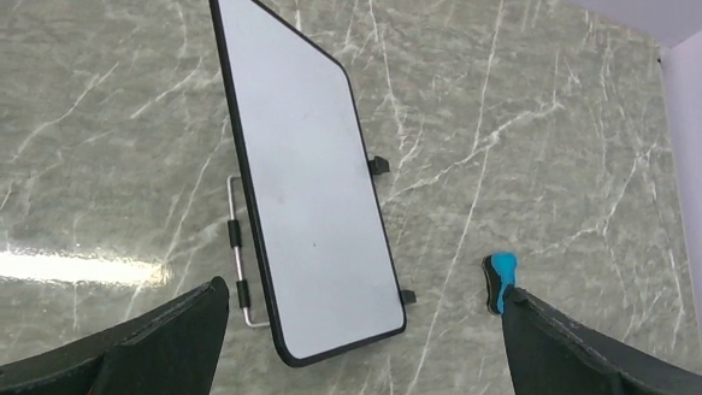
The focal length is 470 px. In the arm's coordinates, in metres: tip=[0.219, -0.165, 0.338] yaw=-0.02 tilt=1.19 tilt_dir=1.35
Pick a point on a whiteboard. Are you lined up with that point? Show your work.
Whiteboard: at (330, 284)
Where the gripper would land, going straight down: (221, 339)
Error right in the image ≈ 0.064 m
Error up in the image ≈ 0.039 m
Image right, in the arm's axes = (cos(yaw), sin(yaw)) = (cos(-0.02), sin(-0.02)) = (1.000, -0.020)
Image up, in the arm's axes = (-sin(yaw), cos(yaw)) = (0.020, 1.000)
Move = error right * image right + error up * image up = 0.064 * (1.000, -0.020) + 0.039 * (0.020, 1.000) = (0.065, 0.038) m
Target = tip + move = (0.219, -0.165) + (0.065, 0.038) = (0.284, -0.127) m
Distance to move = sqrt(0.065^2 + 0.038^2) = 0.075 m
Lined up (within 0.02 m)? 0.075 >= 0.02, so no
